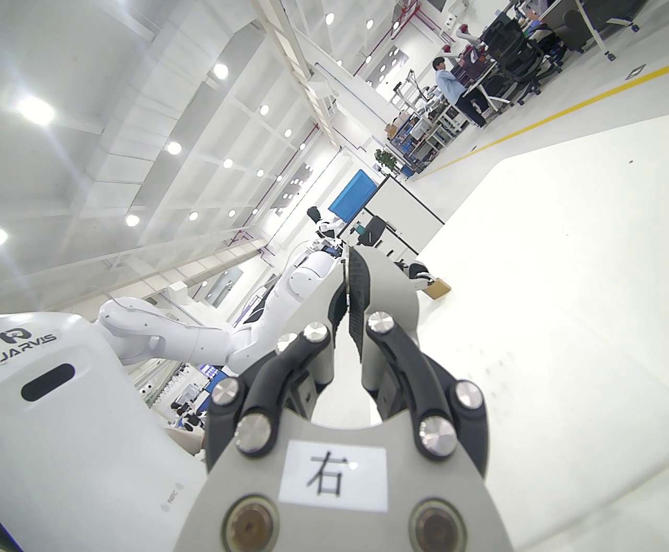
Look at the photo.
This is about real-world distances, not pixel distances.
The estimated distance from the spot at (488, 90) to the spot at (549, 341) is 429.2 cm.
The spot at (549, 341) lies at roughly 22.8 cm from the camera.
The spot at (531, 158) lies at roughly 50.1 cm from the camera.
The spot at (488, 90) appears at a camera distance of 325.9 cm.
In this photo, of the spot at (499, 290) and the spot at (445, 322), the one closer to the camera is the spot at (499, 290).
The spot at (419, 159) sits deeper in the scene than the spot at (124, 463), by 500.1 cm.
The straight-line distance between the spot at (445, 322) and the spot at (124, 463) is 51.7 cm.
